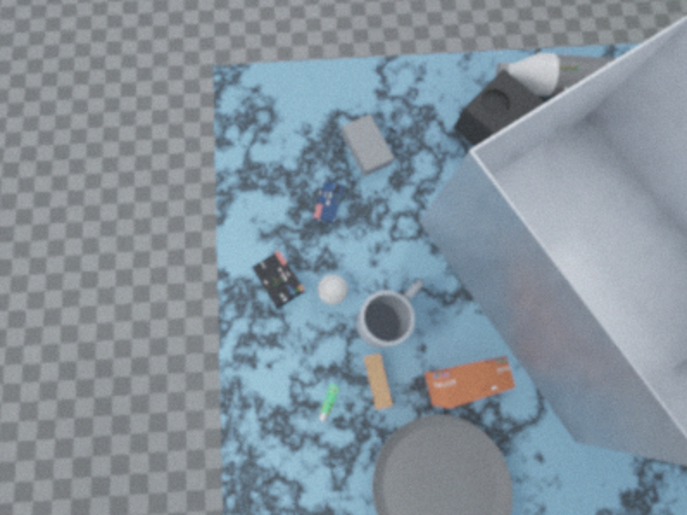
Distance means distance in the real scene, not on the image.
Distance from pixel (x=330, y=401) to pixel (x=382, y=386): 7.4 cm
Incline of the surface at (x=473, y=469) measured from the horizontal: 0 degrees
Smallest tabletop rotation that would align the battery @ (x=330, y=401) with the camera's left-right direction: 69 degrees
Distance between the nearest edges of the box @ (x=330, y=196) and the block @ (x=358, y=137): 3.7 cm
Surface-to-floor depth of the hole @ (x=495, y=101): 0.9 cm
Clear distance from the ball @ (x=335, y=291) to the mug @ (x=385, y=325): 2.6 cm
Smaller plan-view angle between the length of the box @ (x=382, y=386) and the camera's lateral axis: 77 degrees
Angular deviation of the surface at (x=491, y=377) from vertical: 50 degrees
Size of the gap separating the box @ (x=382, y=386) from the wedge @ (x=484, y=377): 5.7 cm
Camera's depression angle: 78 degrees
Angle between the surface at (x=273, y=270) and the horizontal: 26 degrees
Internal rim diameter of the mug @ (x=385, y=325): 6.2 cm
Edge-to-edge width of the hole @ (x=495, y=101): 4.2 cm
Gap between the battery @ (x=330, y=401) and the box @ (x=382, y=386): 4.2 cm
